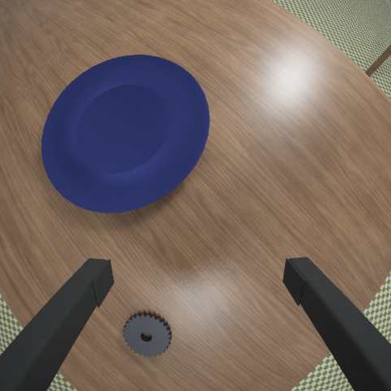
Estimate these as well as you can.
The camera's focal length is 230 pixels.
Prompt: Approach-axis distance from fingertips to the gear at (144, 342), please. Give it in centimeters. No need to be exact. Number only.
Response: 7

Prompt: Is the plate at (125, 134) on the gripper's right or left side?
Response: left

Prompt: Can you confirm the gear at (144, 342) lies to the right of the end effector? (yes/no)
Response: no

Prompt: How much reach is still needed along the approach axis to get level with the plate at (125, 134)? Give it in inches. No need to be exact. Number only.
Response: 6

